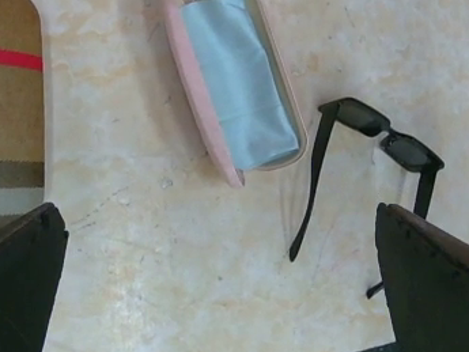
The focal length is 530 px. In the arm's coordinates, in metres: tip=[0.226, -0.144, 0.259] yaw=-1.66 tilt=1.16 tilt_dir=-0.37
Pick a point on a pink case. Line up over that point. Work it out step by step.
Pink case: pixel (178, 40)
Where the gripper would land: (33, 243)
Offset right in the image ≈ 0.080 m
Offset up in the image ≈ 0.143 m
Image right, in the arm's axes = (cos(yaw), sin(yaw)) = (cos(-1.66), sin(-1.66)) = (-0.089, -0.996)
Image up, in the arm's axes = (-sin(yaw), cos(yaw)) = (0.996, -0.089)
Move = offset right × image right + offset up × image up = 0.080 × (-0.089, -0.996) + 0.143 × (0.996, -0.089) = (0.135, -0.092) m
Target = tip + move = (0.226, -0.144) + (0.135, -0.092) = (0.361, -0.236) m
Length of the move = √(0.135² + (-0.092)²) = 0.163 m
Lined up before moving (within 0.02 m)? 0.163 ≥ 0.02, so no
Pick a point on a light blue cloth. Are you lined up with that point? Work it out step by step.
Light blue cloth: pixel (230, 50)
Where the gripper would land: (33, 243)
Offset right in the image ≈ 0.140 m
Offset up in the image ≈ 0.156 m
Image right, in the arm's axes = (cos(yaw), sin(yaw)) = (cos(-1.66), sin(-1.66)) = (-0.089, -0.996)
Image up, in the arm's axes = (-sin(yaw), cos(yaw)) = (0.996, -0.089)
Move = offset right × image right + offset up × image up = 0.140 × (-0.089, -0.996) + 0.156 × (0.996, -0.089) = (0.143, -0.153) m
Target = tip + move = (0.226, -0.144) + (0.143, -0.153) = (0.369, -0.297) m
Length of the move = √(0.143² + (-0.153)²) = 0.209 m
Lined up (within 0.02 m)? 0.209 ≥ 0.02, so no
